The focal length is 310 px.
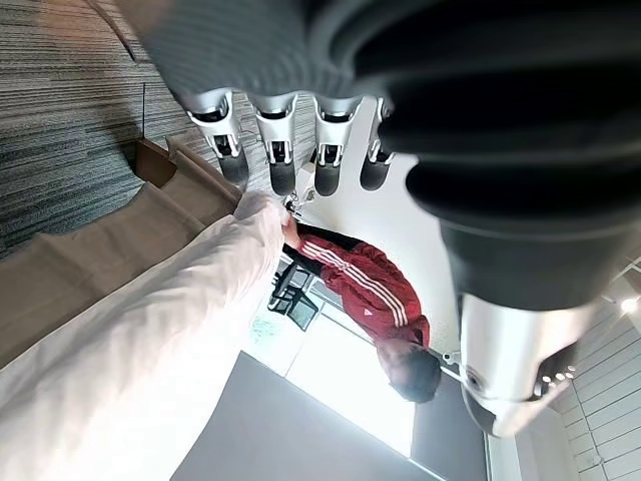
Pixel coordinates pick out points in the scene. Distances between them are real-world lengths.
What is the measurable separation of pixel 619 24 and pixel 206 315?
2.197 feet

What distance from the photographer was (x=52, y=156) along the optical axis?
0.742 meters

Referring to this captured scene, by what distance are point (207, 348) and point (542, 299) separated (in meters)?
0.676

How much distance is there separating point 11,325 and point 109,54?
651 millimetres

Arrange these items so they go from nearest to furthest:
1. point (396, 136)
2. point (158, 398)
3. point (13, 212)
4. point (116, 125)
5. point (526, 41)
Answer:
point (526, 41), point (396, 136), point (158, 398), point (13, 212), point (116, 125)

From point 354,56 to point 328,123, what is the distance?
7.4 centimetres

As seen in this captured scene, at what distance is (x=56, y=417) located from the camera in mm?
406

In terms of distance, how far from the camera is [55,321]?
0.493m

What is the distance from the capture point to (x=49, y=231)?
82.3 centimetres

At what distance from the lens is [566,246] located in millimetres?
72

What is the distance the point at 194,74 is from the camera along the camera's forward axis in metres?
0.075

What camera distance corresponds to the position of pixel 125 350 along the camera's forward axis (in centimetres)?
49.4

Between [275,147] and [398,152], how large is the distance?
9.2 cm

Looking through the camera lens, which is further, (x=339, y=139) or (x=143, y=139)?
(x=143, y=139)

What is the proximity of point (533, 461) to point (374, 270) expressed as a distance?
221.6 centimetres

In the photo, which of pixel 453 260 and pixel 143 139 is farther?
pixel 143 139

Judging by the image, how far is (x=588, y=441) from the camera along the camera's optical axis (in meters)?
2.132

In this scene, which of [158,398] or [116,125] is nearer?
[158,398]

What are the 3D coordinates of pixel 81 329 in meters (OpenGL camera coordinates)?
(-0.380, -0.109, -0.484)

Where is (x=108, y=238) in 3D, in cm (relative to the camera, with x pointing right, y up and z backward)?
(-44.3, 4.0, -63.4)

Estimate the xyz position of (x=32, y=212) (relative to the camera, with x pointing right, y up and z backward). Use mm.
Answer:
(-722, 112, -763)

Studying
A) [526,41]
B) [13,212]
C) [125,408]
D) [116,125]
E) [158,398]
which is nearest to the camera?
[526,41]

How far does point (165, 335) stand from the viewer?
21.64 inches
